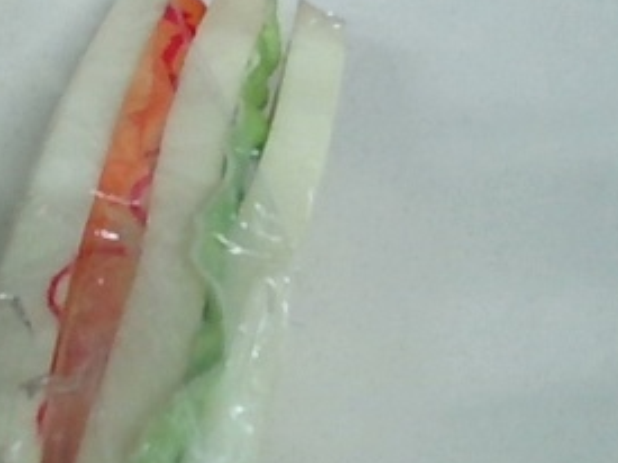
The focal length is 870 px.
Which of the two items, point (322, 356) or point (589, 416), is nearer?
point (322, 356)

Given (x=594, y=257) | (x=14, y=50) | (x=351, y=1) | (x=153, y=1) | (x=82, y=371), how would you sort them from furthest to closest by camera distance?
1. (x=594, y=257)
2. (x=351, y=1)
3. (x=14, y=50)
4. (x=153, y=1)
5. (x=82, y=371)

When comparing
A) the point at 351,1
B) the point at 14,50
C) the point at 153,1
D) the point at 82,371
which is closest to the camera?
the point at 82,371

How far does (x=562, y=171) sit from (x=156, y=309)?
15.1 centimetres

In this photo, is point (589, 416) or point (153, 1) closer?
point (153, 1)

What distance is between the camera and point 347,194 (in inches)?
8.83

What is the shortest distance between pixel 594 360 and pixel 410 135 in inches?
3.20

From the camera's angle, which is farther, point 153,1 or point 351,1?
point 351,1

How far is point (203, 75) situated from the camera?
0.139 m

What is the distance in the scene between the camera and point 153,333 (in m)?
0.122

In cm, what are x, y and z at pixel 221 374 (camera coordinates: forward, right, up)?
(12.2, -1.2, -2.0)

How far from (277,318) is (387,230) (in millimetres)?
104

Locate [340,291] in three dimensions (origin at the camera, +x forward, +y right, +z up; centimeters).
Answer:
(22.6, 0.7, -1.5)

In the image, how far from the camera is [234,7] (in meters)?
0.148

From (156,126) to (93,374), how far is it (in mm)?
40

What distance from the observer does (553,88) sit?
0.782ft

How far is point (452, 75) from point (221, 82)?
0.346 ft

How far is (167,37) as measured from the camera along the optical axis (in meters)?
0.143

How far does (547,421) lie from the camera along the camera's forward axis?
247 millimetres

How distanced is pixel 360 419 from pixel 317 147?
0.365 feet

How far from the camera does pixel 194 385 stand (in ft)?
0.396

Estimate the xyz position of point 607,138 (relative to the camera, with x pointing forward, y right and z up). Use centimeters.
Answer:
(24.4, 8.1, 2.6)

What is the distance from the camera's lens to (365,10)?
221mm
